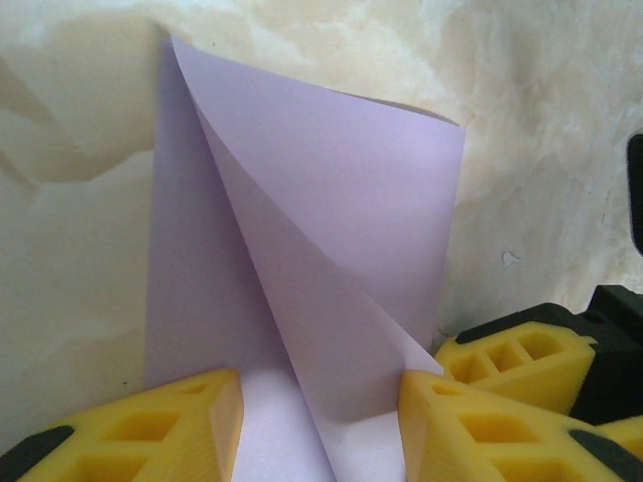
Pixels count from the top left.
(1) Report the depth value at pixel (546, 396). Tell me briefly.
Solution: It's roughly 11.8 centimeters from the lens.
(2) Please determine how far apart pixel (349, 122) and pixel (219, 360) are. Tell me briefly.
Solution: I'd say 6.6 centimeters.
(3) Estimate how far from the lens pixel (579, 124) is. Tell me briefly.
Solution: Somewhere near 19.2 centimeters.
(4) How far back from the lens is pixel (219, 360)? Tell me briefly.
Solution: Estimated at 9.1 centimeters.
